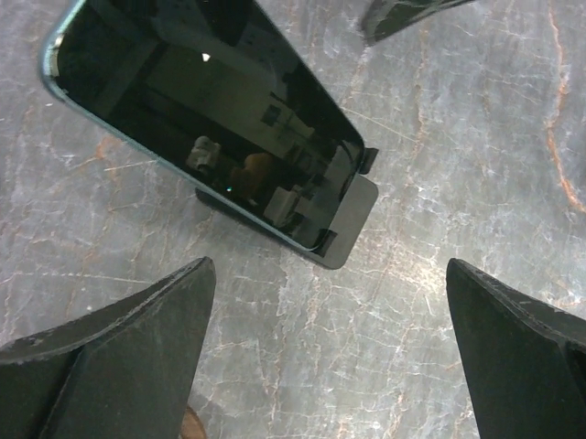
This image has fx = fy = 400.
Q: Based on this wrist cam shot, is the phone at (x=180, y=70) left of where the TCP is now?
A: Yes
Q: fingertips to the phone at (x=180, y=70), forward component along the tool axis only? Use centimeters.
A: 4.3
